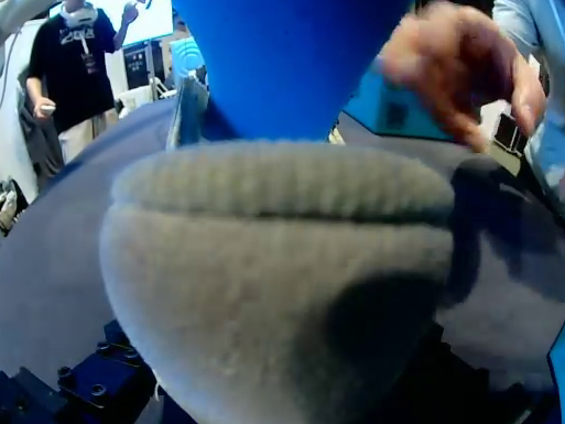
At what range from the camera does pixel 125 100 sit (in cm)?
328.2

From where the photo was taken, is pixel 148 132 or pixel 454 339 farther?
pixel 148 132

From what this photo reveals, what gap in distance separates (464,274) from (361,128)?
326mm

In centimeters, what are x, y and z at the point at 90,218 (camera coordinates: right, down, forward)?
(-21.5, 0.5, 19.5)

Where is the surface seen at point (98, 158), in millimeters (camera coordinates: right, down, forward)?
(-352, -109, 334)

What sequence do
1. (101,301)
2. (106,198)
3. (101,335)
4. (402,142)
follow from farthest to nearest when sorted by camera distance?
1. (402,142)
2. (106,198)
3. (101,301)
4. (101,335)

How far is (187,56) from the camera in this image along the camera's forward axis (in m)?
2.38

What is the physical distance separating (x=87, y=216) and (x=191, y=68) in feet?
10.30

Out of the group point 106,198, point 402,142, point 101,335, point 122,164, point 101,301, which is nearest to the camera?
point 101,335

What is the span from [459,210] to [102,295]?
35.1 cm

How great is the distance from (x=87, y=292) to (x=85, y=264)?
34mm

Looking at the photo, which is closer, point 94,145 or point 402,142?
point 402,142

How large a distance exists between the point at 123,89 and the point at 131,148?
4.95m

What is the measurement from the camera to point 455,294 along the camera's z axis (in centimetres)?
13.0

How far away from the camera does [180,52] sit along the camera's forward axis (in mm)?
2328

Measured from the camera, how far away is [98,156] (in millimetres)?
340

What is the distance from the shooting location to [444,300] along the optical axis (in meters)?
0.13

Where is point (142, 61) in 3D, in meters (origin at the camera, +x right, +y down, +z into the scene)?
(-2.765, -3.087, 3.298)

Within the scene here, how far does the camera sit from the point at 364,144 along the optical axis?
0.33 m

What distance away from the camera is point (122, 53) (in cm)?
307.6

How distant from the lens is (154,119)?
49.7cm

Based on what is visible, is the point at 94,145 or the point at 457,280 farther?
the point at 94,145

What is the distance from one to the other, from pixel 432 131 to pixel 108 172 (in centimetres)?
58.3
